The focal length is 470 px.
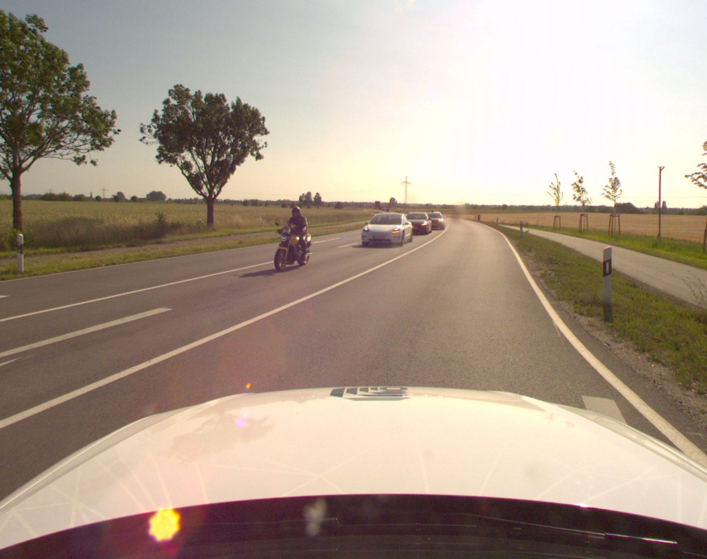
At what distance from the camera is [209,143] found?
100 ft

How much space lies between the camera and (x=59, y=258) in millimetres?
16603

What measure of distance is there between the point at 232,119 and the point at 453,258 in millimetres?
20246

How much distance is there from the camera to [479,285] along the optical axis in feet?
31.8

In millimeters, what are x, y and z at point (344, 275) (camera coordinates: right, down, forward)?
(-201, -133, 11322)

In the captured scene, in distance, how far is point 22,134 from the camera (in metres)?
19.7

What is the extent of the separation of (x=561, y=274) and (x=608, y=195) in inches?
1087

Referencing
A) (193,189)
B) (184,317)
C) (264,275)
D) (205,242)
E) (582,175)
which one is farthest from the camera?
(582,175)

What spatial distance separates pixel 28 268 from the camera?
1293cm

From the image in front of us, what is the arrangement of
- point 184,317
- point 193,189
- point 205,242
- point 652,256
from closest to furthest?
point 184,317
point 652,256
point 205,242
point 193,189

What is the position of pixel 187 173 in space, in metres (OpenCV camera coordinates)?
(-11.41, -7.24, 32.02)

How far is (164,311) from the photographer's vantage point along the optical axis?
725 centimetres

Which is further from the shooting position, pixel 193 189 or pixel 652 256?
pixel 193 189

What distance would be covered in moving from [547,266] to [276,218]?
36.1 m

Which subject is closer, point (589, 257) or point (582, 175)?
point (589, 257)

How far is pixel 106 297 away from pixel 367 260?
7732 millimetres

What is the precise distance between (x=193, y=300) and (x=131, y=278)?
368cm

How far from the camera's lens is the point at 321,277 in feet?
35.9

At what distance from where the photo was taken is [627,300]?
26.8 ft

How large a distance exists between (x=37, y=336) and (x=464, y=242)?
63.0 ft

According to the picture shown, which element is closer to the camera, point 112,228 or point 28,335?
point 28,335

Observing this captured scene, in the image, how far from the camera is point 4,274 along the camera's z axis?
38.8 feet

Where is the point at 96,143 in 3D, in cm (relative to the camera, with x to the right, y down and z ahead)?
(-1236, -647, 2230)
